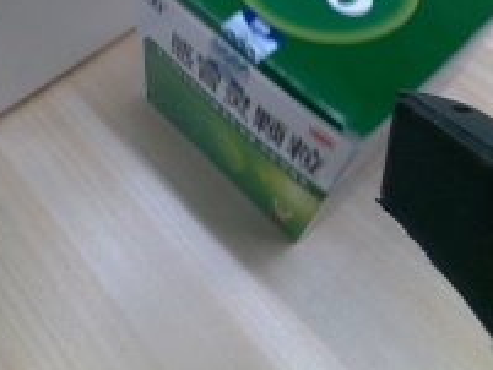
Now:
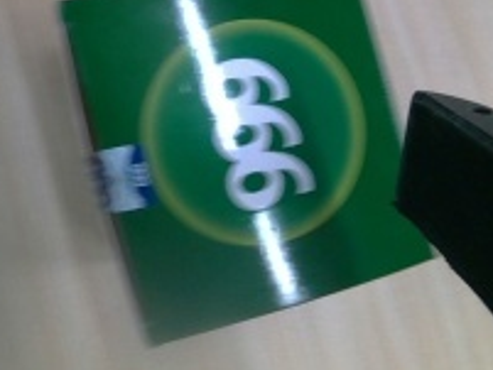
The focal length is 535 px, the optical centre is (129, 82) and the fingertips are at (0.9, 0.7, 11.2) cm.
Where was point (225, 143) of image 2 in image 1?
out of view
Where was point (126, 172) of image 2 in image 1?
[249, 28]
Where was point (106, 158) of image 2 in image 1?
[228, 27]
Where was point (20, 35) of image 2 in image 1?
[95, 106]
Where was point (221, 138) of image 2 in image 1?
out of view
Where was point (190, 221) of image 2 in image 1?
[315, 38]
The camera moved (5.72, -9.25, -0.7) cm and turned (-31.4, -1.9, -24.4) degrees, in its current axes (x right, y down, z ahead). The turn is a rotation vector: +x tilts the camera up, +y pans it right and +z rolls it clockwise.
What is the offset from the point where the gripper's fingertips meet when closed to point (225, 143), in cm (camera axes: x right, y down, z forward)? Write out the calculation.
Match in image 1: out of view, so can't triangulate
Depth by eye ≈ 12.8 cm
Right of the camera = (x - centre x) × depth / focal length = (225 - 129) × 12.8 / 535 = 2.3 cm
Down from the camera = (y - centre y) × depth / focal length = (143 - 82) × 12.8 / 535 = 1.5 cm
Offset = (right, down, depth) - fingertips = (2.3, 1.5, 12.8) - (0.9, 0.7, 11.2) = (1.4, 0.8, 1.6) cm
Would the fingertips close on that exact spot? maybe
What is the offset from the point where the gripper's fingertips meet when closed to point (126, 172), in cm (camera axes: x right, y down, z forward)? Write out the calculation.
Match in image 1: (249, 28)
Lens distortion: small
Corrected for the turn = (249, 28) rotated by (31.4, 1.9, 24.4) degrees = (380, -234)
Disparity in y = -234 - 172 = -406 px
Pixels from centre = -234 - 82 = -316 px
Depth = (focal length × move down - pixels from centre × move ahead) / disparity = (535 × (-9.25) - (-316) × (-0.7)) / (-406) = (-4948.75 - 221.2) / (-406) = -5169.95 / (-406) = 12.7 cm
Right of the camera = (x - centre x) × depth / focal length = (126 - 129) × 12.7 / 535 = -0.1 cm
Down from the camera = (y - centre y) × depth / focal length = (172 - 82) × 12.7 / 535 = 2.1 cm
Offset = (right, down, depth) - fingertips = (-0.1, 2.1, 12.7) - (0.9, 0.7, 11.2) = (-1.0, 1.4, 1.5) cm
Would the fingertips close on that exact spot? no
